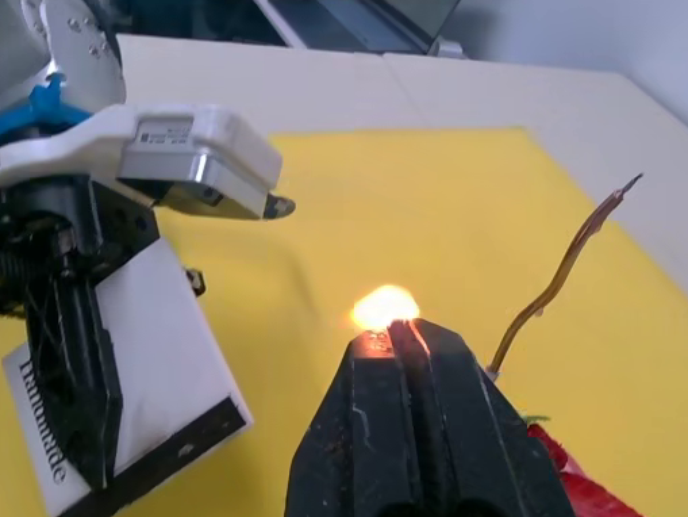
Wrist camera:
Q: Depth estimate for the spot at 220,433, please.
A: 15.6 cm
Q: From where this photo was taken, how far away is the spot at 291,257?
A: 33.7 cm
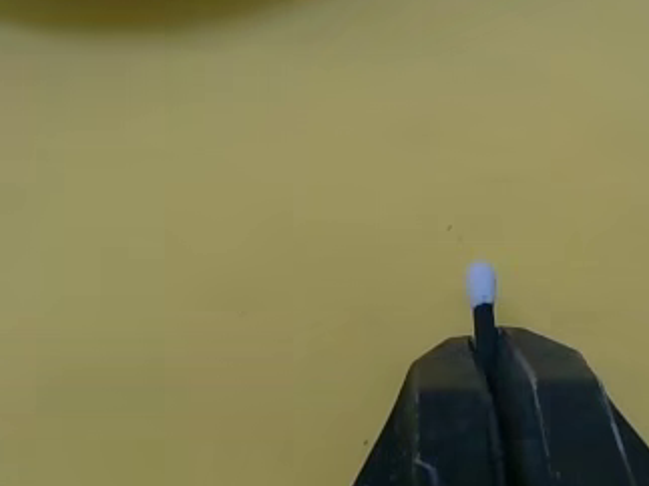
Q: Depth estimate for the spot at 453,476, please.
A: 6.5 cm
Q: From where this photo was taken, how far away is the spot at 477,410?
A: 7.2 cm
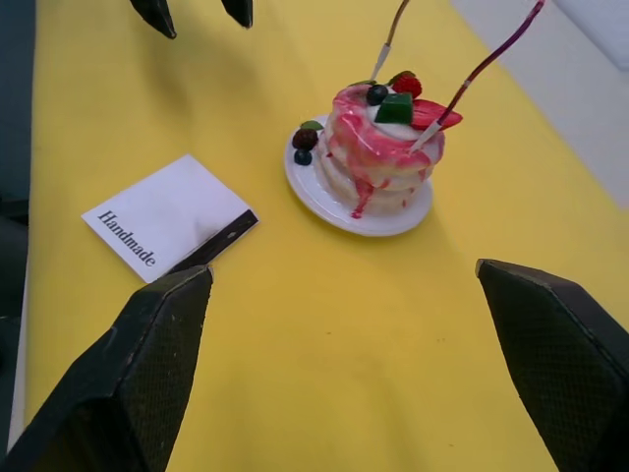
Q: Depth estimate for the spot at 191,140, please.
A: 28.9 cm
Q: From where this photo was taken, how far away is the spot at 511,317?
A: 8.6 cm
